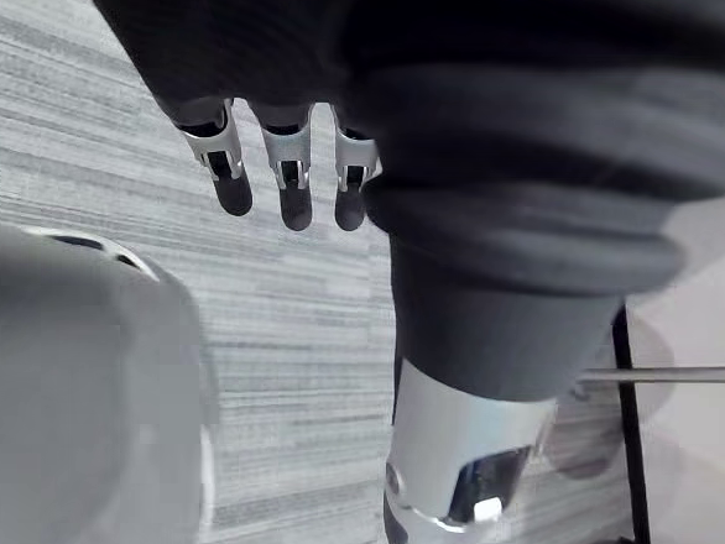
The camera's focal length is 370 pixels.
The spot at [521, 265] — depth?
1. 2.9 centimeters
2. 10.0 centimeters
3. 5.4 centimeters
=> 3
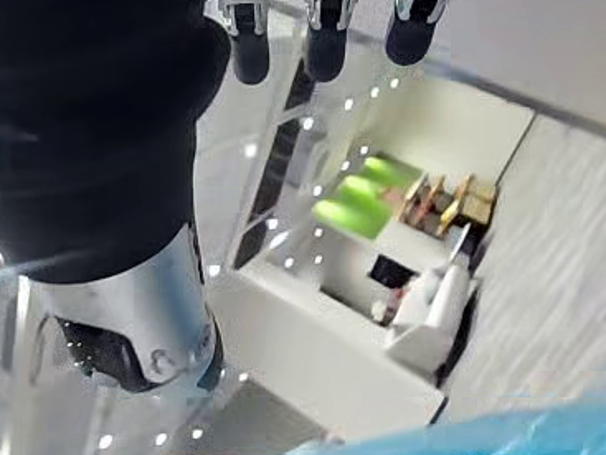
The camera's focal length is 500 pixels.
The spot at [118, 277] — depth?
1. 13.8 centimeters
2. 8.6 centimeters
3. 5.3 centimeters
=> 1
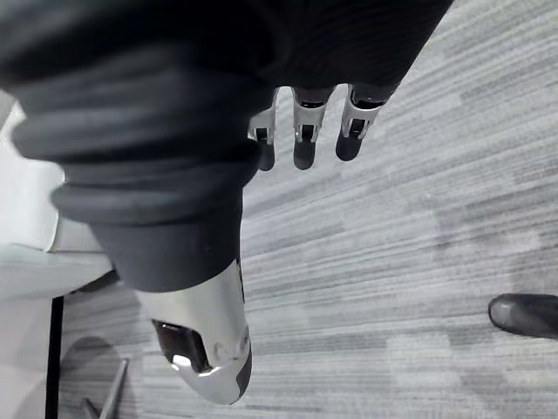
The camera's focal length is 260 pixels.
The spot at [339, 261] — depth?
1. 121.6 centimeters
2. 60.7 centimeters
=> 2
